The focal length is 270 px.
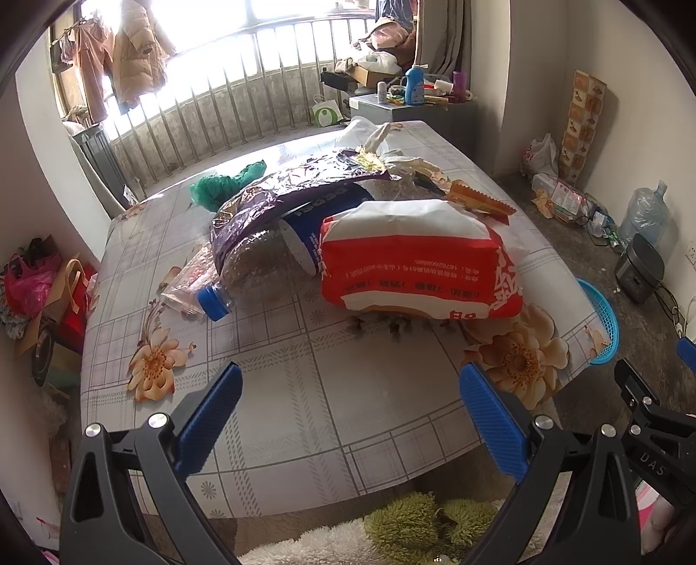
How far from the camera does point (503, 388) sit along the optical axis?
17.3 cm

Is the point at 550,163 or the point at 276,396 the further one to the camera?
the point at 550,163

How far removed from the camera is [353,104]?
1058 mm

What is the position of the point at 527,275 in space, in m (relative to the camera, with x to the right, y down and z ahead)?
(0.190, -0.018, 0.238)

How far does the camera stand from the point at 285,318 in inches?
9.30

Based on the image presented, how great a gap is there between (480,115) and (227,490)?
167.6 centimetres

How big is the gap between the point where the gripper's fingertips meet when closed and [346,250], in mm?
66

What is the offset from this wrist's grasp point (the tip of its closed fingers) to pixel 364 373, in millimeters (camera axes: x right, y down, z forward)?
(12, 26, 67)

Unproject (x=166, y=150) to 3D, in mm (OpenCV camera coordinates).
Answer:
(-1559, -1225, 1666)

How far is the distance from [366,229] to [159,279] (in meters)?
0.294

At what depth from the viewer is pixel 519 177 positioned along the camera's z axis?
1.231 meters

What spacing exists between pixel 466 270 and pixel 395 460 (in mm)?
132

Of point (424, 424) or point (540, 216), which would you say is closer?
point (424, 424)

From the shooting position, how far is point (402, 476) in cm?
14.7

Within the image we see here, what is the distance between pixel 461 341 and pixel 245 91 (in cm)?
236.4

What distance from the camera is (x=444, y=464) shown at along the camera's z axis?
0.492 feet

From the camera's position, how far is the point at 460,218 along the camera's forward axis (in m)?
0.137

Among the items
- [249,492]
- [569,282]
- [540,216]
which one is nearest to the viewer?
[249,492]

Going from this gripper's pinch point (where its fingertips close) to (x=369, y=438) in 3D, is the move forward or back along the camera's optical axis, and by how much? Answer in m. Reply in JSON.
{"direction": "forward", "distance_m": 0.034}

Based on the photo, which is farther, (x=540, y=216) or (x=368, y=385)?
(x=540, y=216)

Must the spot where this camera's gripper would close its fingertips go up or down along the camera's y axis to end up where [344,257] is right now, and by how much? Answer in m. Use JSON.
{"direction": "up", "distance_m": 0.056}

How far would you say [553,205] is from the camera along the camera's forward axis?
0.991 metres

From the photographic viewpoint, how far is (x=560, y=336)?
0.621 feet

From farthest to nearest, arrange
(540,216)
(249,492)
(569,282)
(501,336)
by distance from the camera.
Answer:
(540,216)
(569,282)
(501,336)
(249,492)

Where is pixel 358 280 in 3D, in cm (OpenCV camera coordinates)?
(0.7, -0.9, 17.9)

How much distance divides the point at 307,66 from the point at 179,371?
2.386 meters

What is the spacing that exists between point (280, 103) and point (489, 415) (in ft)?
8.027
